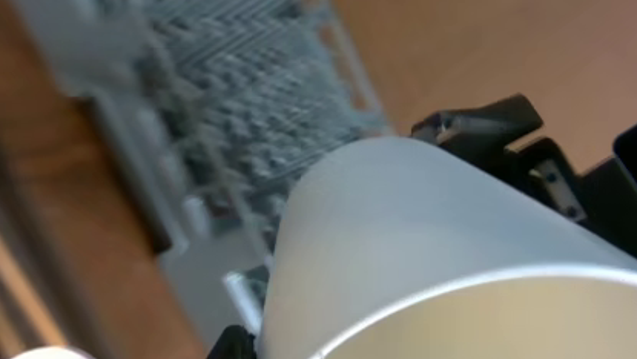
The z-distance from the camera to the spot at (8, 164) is 32.0 cm.
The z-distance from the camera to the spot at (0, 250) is 29.6 cm.
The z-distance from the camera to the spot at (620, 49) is 77.7 cm.
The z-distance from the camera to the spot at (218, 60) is 60.1 cm.
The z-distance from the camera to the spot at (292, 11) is 77.8 cm.
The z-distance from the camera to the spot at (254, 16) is 68.1 cm.
